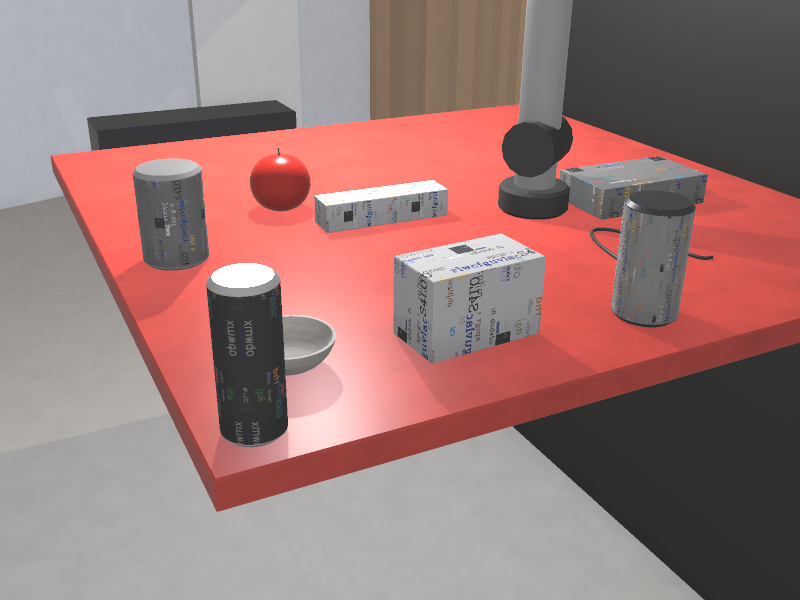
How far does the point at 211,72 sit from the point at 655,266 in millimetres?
2542

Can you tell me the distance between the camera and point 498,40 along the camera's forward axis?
3859 millimetres

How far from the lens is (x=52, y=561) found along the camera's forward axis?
163.2cm

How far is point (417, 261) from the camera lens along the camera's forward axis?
79.0 centimetres

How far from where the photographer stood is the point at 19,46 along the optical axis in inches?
128.87

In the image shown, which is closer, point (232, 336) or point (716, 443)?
point (232, 336)

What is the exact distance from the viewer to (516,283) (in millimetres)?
798

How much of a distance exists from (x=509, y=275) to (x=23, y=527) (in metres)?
1.343

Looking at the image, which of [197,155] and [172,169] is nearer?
[172,169]

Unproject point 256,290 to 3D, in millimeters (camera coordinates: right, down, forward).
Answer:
(-101, -7, 608)

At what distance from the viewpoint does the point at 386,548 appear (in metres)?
1.673

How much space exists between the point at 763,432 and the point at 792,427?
60 mm

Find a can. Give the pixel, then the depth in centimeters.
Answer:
(248, 353), 62.4 centimeters

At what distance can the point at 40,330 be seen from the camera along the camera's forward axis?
2.485 meters

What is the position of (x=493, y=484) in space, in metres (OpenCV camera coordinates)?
(0.201, 0.396, 1.857)

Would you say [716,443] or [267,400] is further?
[716,443]

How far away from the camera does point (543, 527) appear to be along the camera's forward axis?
173.3 centimetres

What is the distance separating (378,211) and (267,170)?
0.501ft
